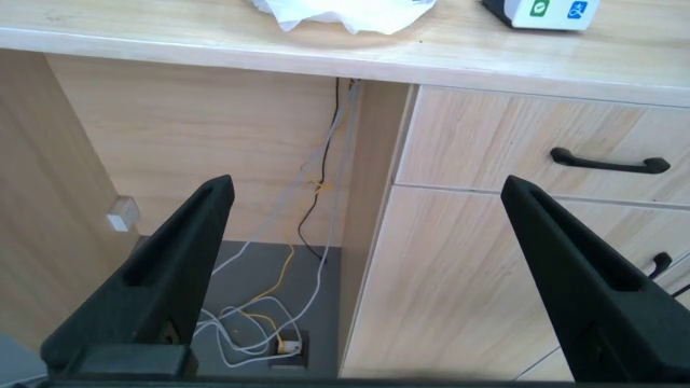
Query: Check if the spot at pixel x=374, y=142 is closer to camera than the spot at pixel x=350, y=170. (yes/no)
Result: Yes
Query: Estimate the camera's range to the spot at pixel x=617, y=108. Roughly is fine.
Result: 34 centimeters
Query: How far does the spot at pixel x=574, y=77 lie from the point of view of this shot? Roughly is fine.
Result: 33 centimeters
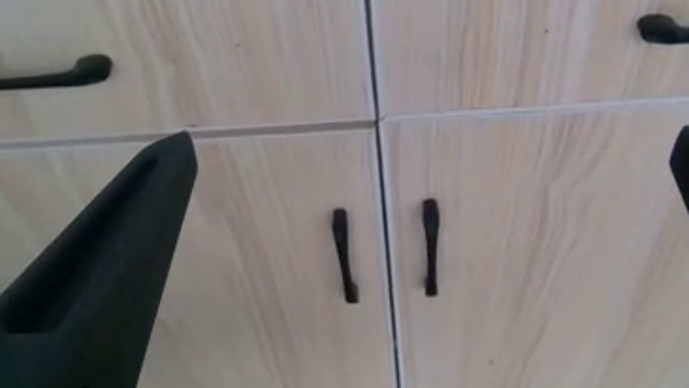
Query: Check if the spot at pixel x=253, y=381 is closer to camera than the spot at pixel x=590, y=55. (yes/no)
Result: No
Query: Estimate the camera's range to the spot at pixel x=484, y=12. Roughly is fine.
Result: 34 centimeters
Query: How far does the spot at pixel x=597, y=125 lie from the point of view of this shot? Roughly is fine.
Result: 42 centimeters
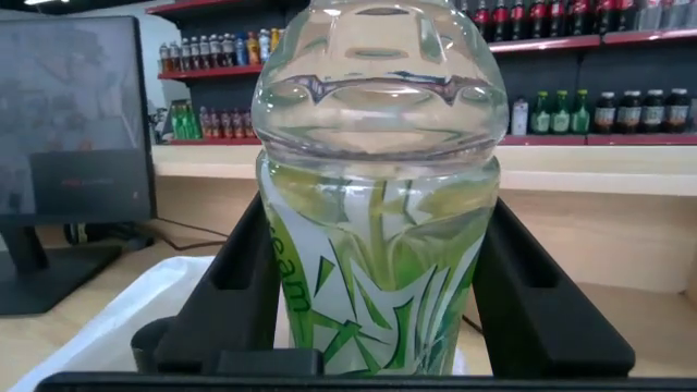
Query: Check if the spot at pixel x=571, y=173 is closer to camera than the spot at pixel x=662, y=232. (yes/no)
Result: Yes
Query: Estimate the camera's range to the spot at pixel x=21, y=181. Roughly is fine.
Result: 48 centimeters
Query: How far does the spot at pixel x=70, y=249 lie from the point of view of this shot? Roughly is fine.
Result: 62 centimeters
